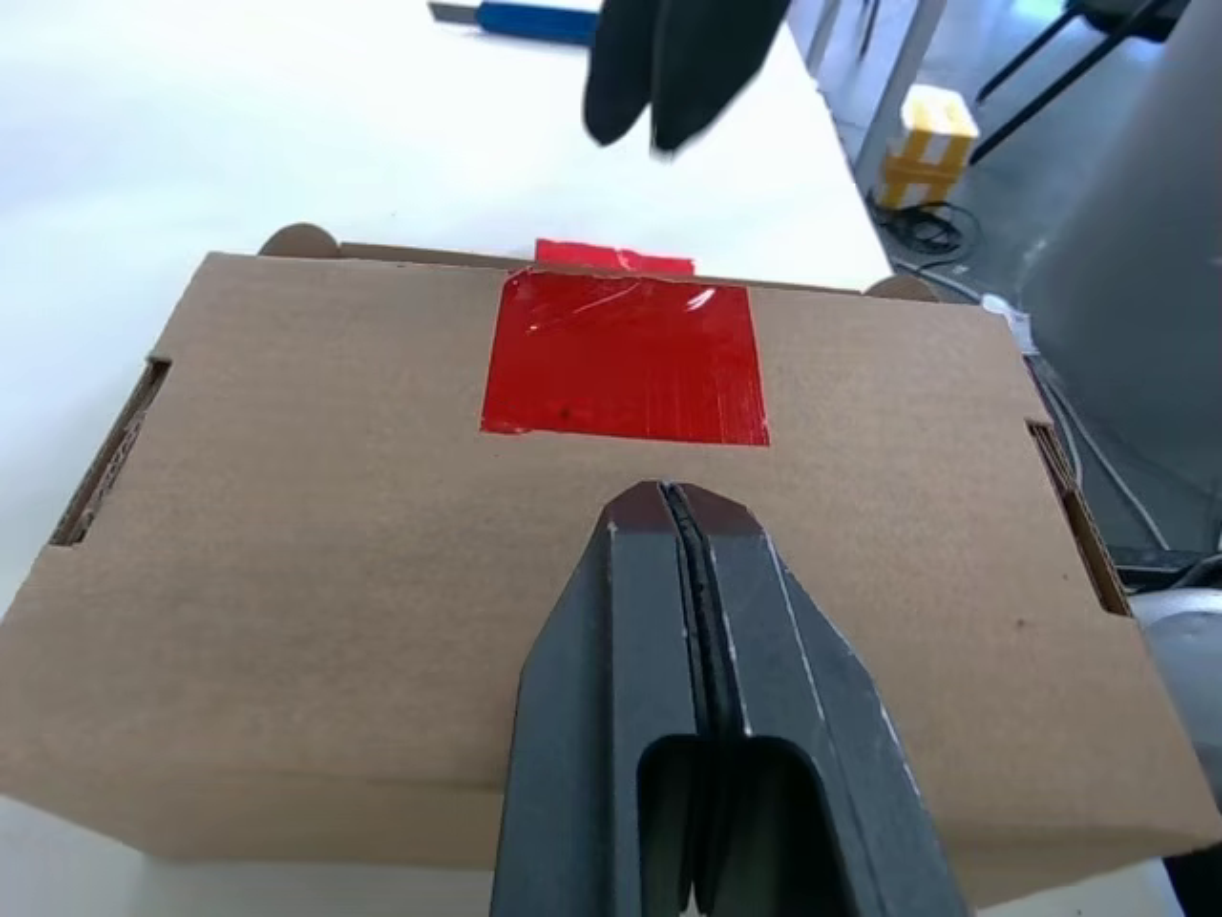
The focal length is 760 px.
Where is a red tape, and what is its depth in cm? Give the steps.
Position in the image: (627, 360)
Endpoints: (491, 350), (758, 365)
Span in the image = √((758 − 491)² + (365 − 350)²) = 267 px
True span ≈ 4.5 cm
Depth = focal length × true span / span in the image = 760 × 4.5 / 267 = 12.8 cm
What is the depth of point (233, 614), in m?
0.094
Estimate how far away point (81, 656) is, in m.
0.090
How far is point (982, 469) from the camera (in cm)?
11.8
